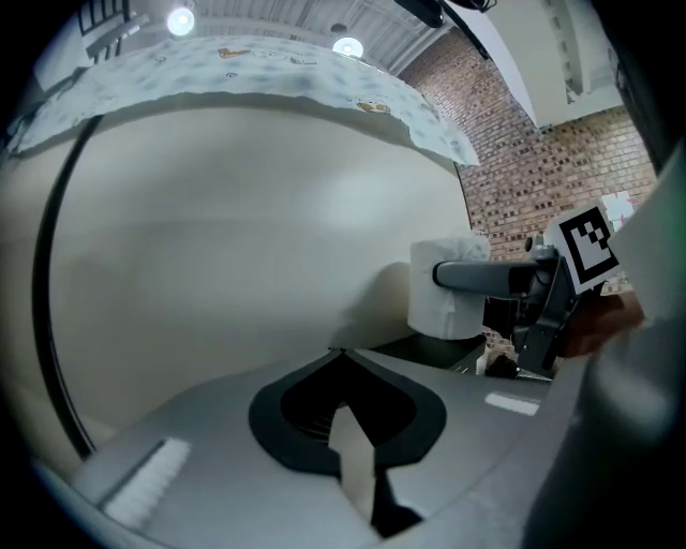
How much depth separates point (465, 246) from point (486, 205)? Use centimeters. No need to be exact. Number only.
137
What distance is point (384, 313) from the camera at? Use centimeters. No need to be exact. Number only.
22
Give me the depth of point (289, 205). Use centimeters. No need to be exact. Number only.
18
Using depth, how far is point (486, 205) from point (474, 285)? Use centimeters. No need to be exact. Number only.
228
